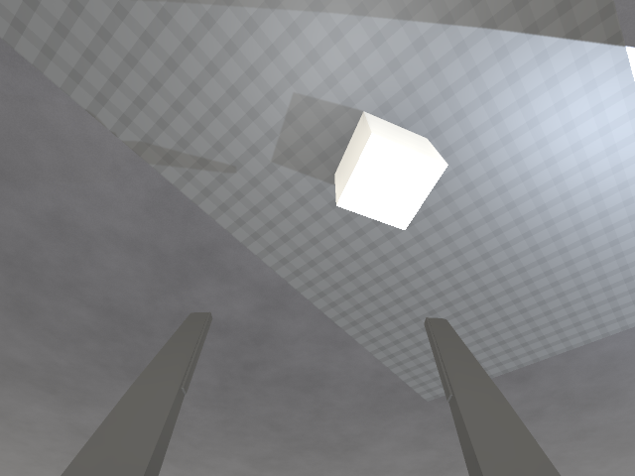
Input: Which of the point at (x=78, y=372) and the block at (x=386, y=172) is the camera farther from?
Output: The point at (x=78, y=372)
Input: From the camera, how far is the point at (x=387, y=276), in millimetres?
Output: 250 millimetres
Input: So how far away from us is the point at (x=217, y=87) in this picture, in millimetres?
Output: 175 millimetres
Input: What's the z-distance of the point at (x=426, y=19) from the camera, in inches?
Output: 6.1 inches
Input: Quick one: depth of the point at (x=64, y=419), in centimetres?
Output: 39.3 centimetres
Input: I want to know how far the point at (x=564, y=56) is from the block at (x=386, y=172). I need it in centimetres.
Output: 10.9 centimetres
